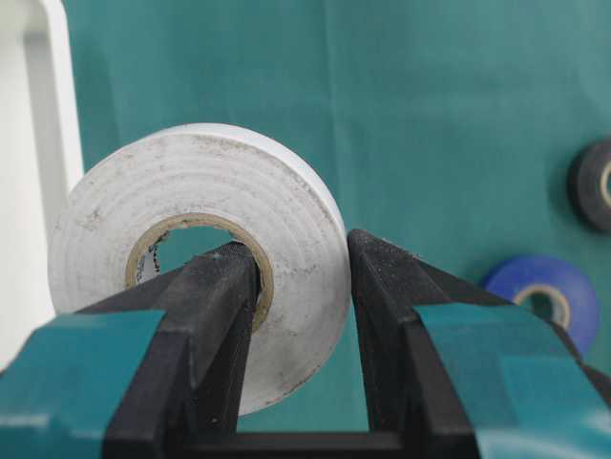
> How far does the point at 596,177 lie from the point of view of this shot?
The camera is 0.382 meters from the point at 596,177.
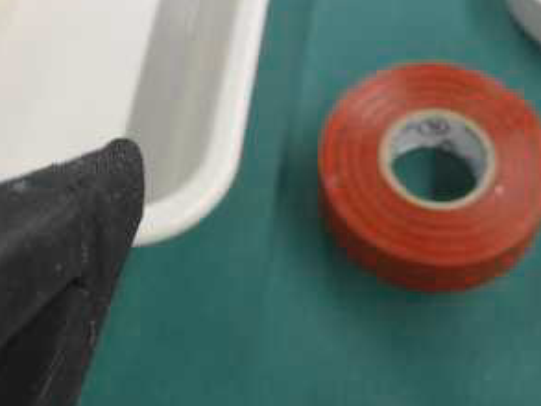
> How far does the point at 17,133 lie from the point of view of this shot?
The camera is 0.382 meters from the point at 17,133.
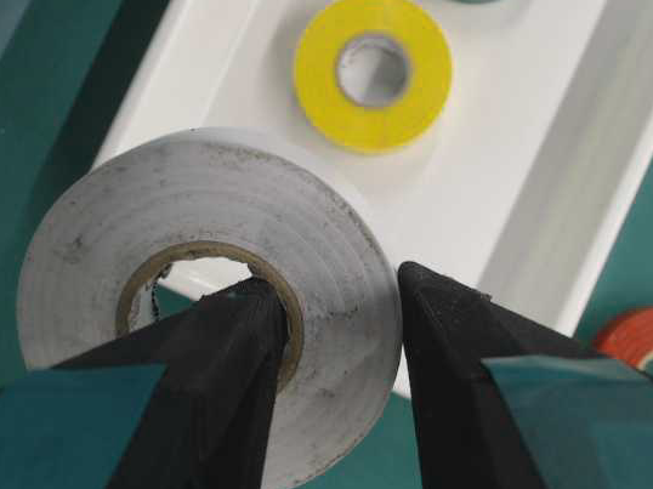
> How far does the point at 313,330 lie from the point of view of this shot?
The camera is 0.146 meters from the point at 313,330.
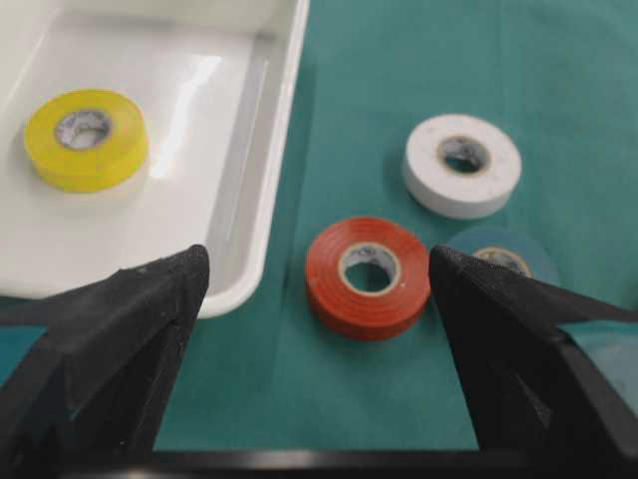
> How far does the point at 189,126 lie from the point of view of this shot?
The camera is 0.443 meters from the point at 189,126.
